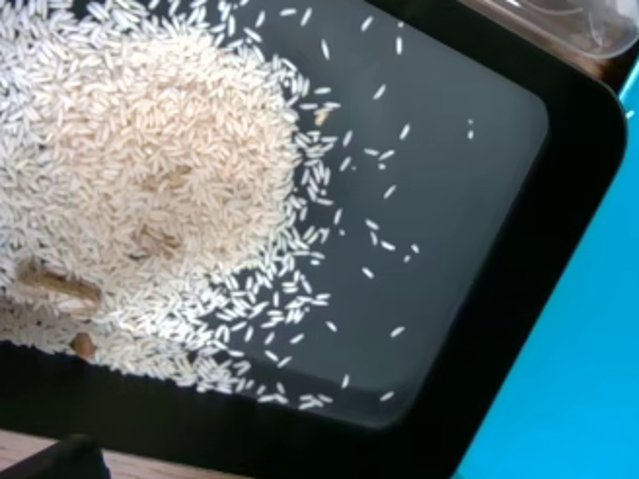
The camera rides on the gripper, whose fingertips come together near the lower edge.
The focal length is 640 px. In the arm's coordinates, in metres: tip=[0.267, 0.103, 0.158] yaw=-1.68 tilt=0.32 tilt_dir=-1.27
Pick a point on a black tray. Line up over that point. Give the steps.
Black tray: at (495, 199)
Going straight down, the gripper lands at: (287, 200)
Gap right in the image ≈ 0.088 m
Gap up in the image ≈ -0.005 m
Image right, in the arm's axes = (cos(yaw), sin(yaw)) = (cos(-1.68), sin(-1.68)) = (-0.109, -0.994)
Image up, in the arm's axes = (-sin(yaw), cos(yaw)) = (0.994, -0.109)
Move = gap right · image right + gap up · image up = 0.088 · (-0.109, -0.994) + (-0.005) · (0.994, -0.109) = (-0.015, -0.087) m
Target = tip + move = (0.267, 0.103) + (-0.015, -0.087) = (0.252, 0.016) m
Distance to move = √((-0.015)² + (-0.087)²) = 0.088 m
Lined up to begin with (within 0.02 m)? 0.088 ≥ 0.02, so no
